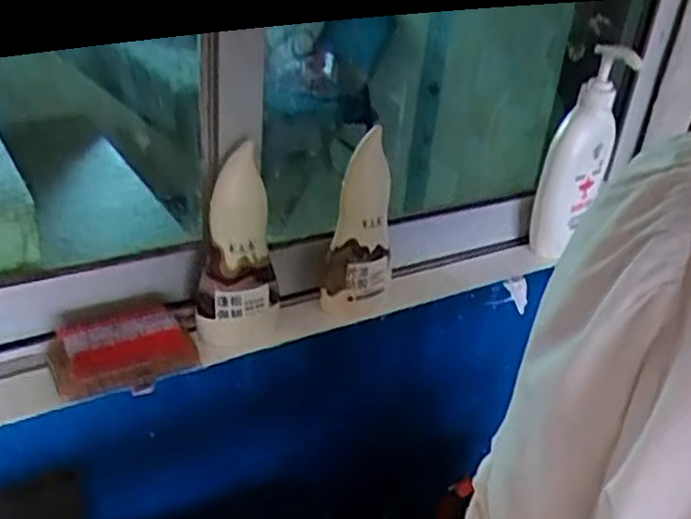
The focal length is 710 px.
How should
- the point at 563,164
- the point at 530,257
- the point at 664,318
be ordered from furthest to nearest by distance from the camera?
the point at 530,257 → the point at 563,164 → the point at 664,318

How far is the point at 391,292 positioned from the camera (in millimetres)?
712

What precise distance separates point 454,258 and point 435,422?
0.662ft

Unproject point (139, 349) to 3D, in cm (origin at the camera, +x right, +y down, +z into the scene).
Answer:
(-17.0, 7.4, 58.1)

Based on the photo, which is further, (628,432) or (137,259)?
(137,259)

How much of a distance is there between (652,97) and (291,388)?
56.5 cm

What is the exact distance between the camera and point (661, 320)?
212mm

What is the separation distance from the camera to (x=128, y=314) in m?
0.607

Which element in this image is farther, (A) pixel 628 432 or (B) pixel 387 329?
(B) pixel 387 329

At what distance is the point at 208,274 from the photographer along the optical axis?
60.2 cm

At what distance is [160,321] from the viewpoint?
0.604 meters

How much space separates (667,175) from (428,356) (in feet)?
1.872

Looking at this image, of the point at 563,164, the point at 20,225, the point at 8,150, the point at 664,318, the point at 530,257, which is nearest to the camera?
the point at 664,318

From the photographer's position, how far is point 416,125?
8.091ft

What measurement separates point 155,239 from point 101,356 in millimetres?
613

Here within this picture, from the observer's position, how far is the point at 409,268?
765mm

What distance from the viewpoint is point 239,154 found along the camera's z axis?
589 millimetres

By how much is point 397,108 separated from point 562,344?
86.33 inches

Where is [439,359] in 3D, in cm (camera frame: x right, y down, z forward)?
(10.6, 11.3, 79.5)

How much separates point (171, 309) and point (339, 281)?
15.8 cm

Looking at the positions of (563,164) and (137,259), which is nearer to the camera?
(137,259)

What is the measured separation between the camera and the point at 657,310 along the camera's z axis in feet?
0.703

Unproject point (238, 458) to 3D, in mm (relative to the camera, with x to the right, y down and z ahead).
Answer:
(-106, 197, 700)
